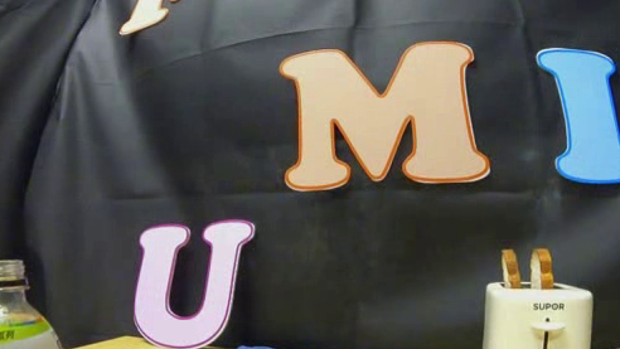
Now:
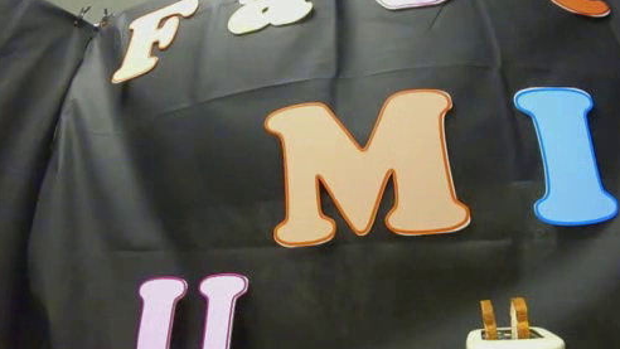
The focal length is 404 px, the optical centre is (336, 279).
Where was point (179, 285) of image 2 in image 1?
[182, 232]
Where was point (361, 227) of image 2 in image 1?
[376, 172]
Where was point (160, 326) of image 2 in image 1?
[160, 276]
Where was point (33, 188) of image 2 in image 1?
[33, 139]
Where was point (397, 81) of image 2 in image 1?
[417, 33]
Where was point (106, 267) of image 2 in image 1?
[105, 216]
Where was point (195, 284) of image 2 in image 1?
[199, 231]
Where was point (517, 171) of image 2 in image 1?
[538, 126]
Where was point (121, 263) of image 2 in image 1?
[121, 211]
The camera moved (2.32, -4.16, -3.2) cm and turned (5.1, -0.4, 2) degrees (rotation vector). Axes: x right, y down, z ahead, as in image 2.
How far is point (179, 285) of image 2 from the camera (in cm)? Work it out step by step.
Match in image 1: (182, 232)
Lens distortion: too large to triangulate
Depth ≈ 86.3 cm
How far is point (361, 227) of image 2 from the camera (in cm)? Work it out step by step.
Match in image 1: (376, 172)
Lens distortion: too large to triangulate
Depth ≈ 74.3 cm
